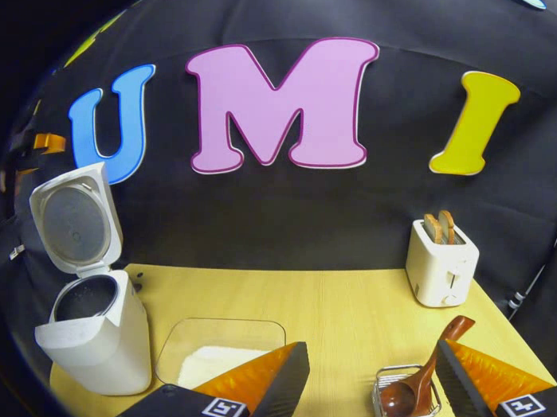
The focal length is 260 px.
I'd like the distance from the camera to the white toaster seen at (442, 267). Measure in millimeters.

420mm.

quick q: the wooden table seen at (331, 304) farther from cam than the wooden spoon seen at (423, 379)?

Yes.

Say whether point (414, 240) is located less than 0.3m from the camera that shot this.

No.

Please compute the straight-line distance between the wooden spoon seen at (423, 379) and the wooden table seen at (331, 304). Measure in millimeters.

346mm.

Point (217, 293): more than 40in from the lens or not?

No.

